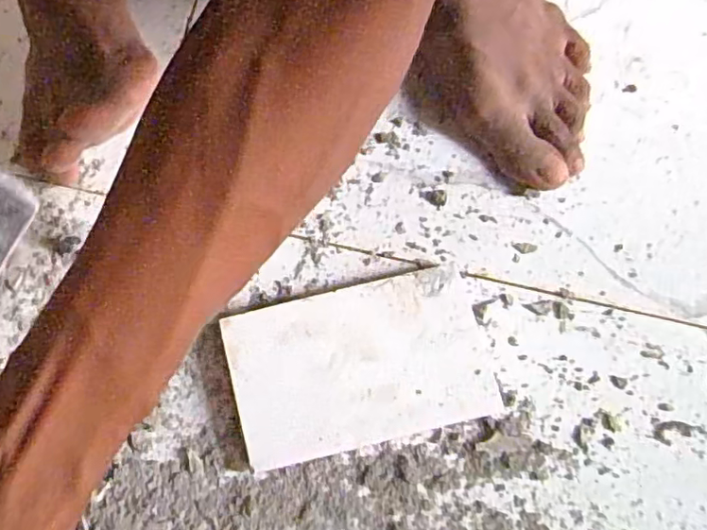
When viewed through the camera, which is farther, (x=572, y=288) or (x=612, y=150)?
(x=612, y=150)

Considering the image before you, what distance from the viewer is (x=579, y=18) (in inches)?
17.72

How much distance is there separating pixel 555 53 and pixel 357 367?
0.24 meters

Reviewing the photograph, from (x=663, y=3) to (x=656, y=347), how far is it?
248 mm

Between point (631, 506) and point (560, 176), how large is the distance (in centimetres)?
19.3

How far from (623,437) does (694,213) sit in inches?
5.93

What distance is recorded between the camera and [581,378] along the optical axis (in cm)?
35.6

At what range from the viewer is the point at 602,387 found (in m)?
0.36

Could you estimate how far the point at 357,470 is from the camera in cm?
32.5

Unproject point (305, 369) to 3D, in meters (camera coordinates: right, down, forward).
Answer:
(-0.028, 0.060, 0.327)

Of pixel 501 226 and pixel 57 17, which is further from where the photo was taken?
pixel 501 226

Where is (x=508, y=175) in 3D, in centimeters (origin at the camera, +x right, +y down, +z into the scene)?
(9.4, -5.5, 39.2)

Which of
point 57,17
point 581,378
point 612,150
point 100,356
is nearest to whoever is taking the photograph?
point 100,356

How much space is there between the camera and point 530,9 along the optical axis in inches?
16.00

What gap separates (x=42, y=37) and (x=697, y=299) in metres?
0.41

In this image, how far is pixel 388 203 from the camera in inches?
14.97

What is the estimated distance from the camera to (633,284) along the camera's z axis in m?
0.38

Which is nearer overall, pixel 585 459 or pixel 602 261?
pixel 585 459

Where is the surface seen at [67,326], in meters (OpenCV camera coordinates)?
(-0.101, 0.022, 0.192)

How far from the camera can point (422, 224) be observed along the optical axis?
1.246 feet

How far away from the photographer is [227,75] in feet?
0.64

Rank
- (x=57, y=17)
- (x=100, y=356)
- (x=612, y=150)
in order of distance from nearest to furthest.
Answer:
(x=100, y=356), (x=57, y=17), (x=612, y=150)

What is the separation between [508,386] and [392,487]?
0.09 meters
